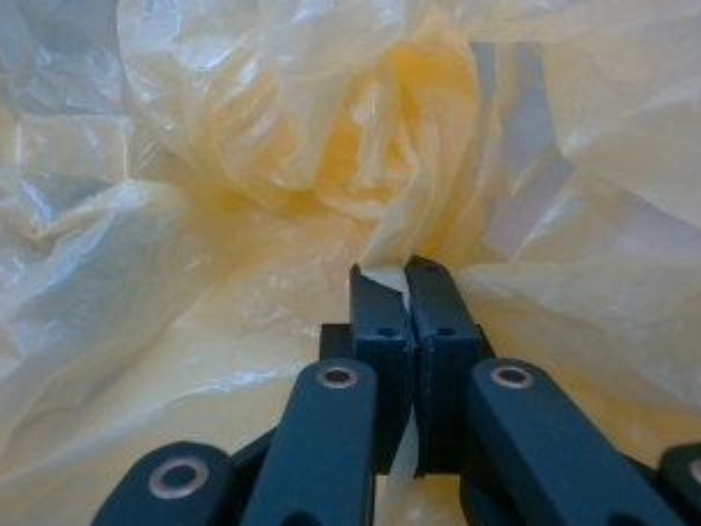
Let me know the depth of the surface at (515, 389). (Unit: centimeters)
6.9 centimeters
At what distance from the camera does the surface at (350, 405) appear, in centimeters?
6.7 centimeters
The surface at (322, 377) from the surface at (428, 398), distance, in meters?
0.020 meters
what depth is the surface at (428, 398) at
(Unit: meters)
0.082 meters
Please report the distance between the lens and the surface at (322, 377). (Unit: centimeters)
7.3 centimeters
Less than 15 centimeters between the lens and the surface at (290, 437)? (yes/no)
yes
